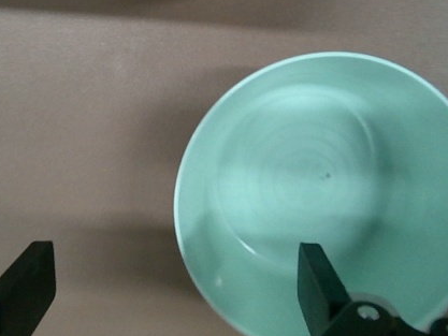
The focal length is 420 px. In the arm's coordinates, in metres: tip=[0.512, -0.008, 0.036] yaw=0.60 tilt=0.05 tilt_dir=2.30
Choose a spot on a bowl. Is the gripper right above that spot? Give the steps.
Bowl: at (338, 171)
Where the gripper would land: (182, 233)
Offset right in the picture ≈ 0.076 m
Offset up in the picture ≈ 0.030 m
Picture right, in the arm's axes = (cos(yaw), sin(yaw)) = (cos(0.60), sin(0.60)) = (0.825, 0.565)
Picture up, in the arm's axes = (-sin(yaw), cos(yaw)) = (-0.565, 0.825)
Move = offset right × picture right + offset up × picture up = 0.076 × (0.825, 0.565) + 0.030 × (-0.565, 0.825) = (0.046, 0.068) m
Target = tip + move = (0.512, -0.008) + (0.046, 0.068) = (0.558, 0.060) m
Distance to move = √(0.046² + 0.068²) = 0.082 m
Lined up (within 0.02 m)? 0.082 ≥ 0.02, so no
